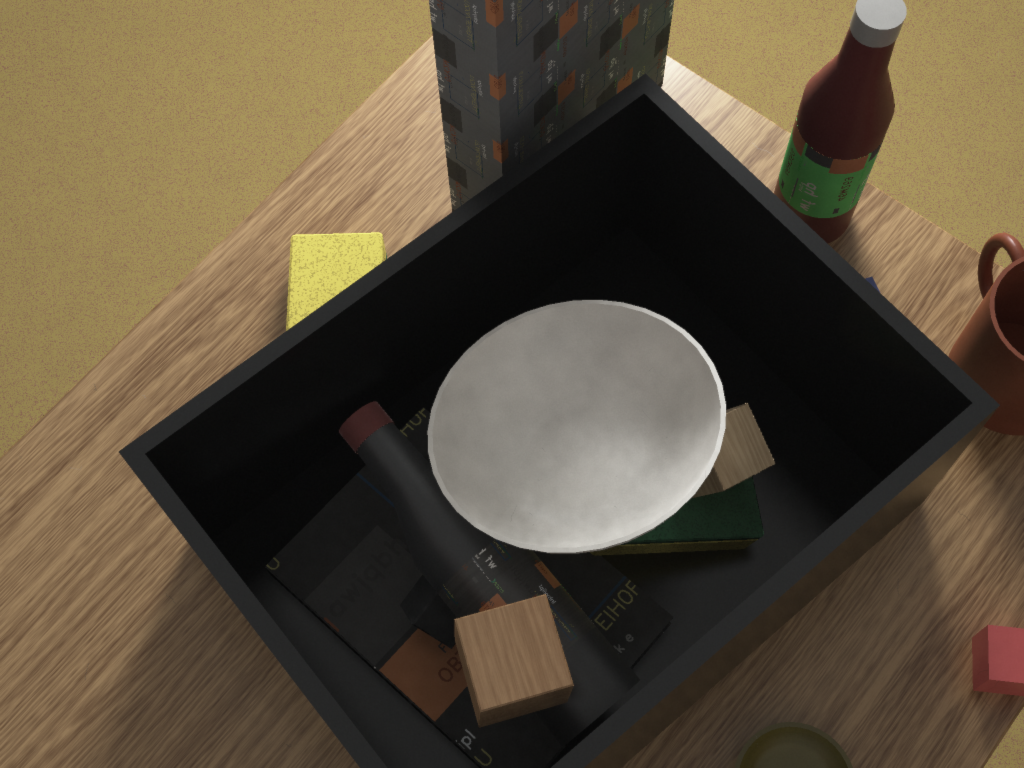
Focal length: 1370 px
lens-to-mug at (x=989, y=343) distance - 88.5 centimeters.
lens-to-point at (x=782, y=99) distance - 205.3 centimeters.
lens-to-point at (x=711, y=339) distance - 98.2 centimeters.
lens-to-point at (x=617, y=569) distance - 91.5 centimeters.
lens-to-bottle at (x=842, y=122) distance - 88.0 centimeters.
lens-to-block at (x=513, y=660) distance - 72.6 centimeters.
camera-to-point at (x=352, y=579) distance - 89.7 centimeters.
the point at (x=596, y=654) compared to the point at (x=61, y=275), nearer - The point at (x=596, y=654).
